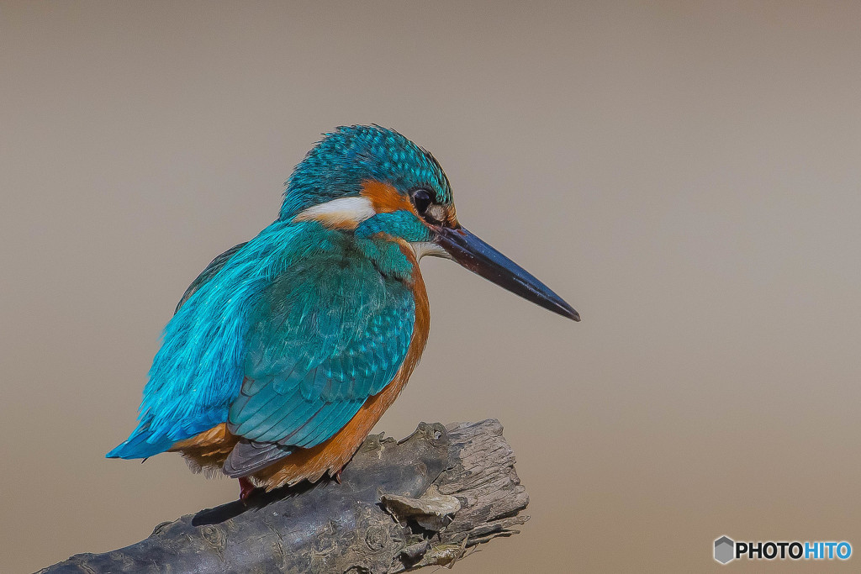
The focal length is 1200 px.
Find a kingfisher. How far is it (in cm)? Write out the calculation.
Location: (314, 318)
Edges: (186, 459), (444, 173)
Apparent span = √((444 - 186)² + (459 - 173)²) = 385 px
Physical span ≈ 9.1 cm
Depth = focal length × physical span / apparent span = 1200 × 9.1 / 385 = 28.4 cm
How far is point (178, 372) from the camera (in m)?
0.27
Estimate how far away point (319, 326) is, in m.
0.28
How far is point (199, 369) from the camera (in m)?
0.27
